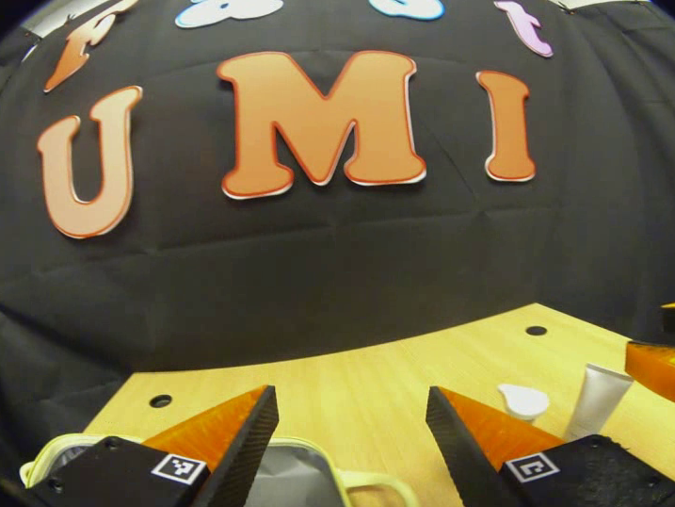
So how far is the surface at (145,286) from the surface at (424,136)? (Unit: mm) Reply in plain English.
In the real scene, the surface at (145,286) and the surface at (424,136) are separated by 666 mm, point to point.
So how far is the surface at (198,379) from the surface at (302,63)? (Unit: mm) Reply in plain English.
In the real scene, the surface at (198,379) and the surface at (302,63) are separated by 771 mm, point to point.
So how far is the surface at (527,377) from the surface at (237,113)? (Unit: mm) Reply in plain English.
In the real scene, the surface at (527,377) and the surface at (237,113) are separated by 761 mm, point to point.
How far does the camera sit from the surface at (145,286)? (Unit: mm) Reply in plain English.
The surface at (145,286) is at a depth of 534 mm.
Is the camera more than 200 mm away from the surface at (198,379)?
Yes.
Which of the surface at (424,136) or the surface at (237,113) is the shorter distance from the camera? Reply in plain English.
The nearer to the camera, of the surface at (424,136) and the surface at (237,113), is the surface at (237,113).
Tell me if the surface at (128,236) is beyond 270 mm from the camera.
Yes.
